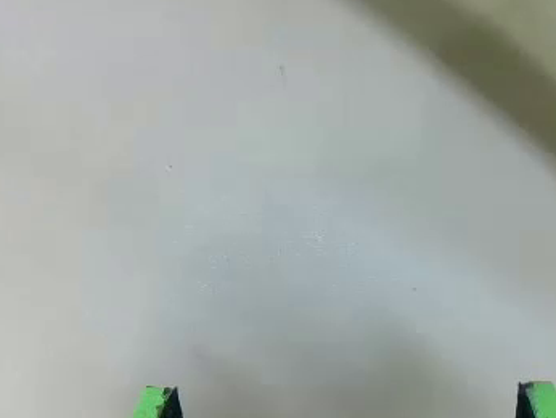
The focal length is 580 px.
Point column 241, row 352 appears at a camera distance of 23.5 cm.
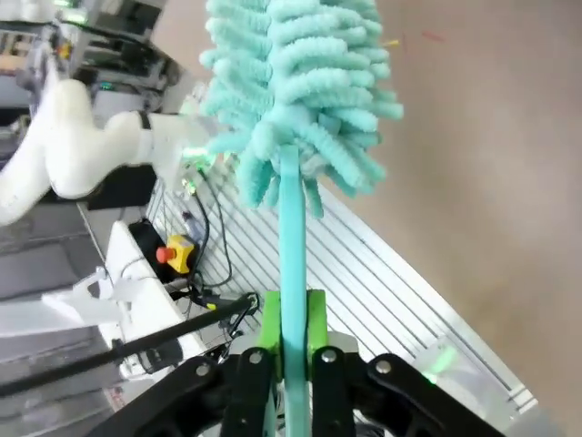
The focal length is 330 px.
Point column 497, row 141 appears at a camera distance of 31.0 cm.
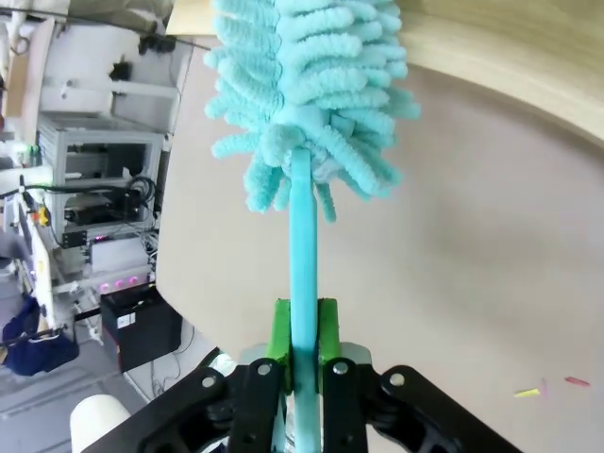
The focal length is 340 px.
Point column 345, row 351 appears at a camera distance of 12.0 cm.
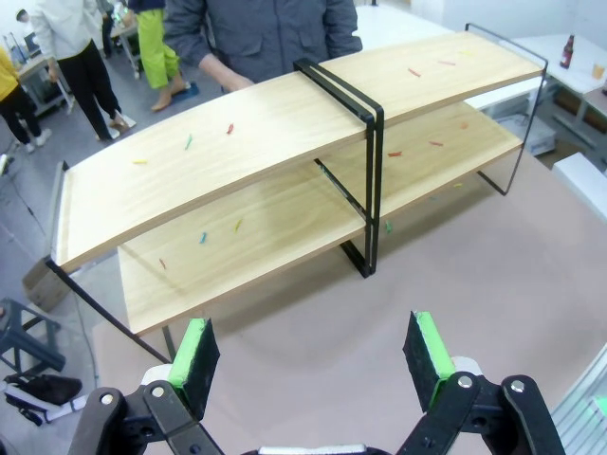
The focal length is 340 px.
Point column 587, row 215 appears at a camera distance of 65.4 cm.
